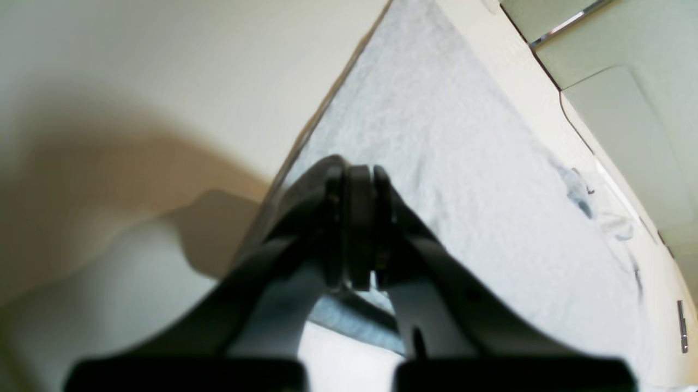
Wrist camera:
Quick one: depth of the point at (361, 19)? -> Its depth is about 26.4 cm.
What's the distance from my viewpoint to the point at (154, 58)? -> Estimated at 15.7 cm.
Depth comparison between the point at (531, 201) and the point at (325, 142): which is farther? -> The point at (531, 201) sits farther back.
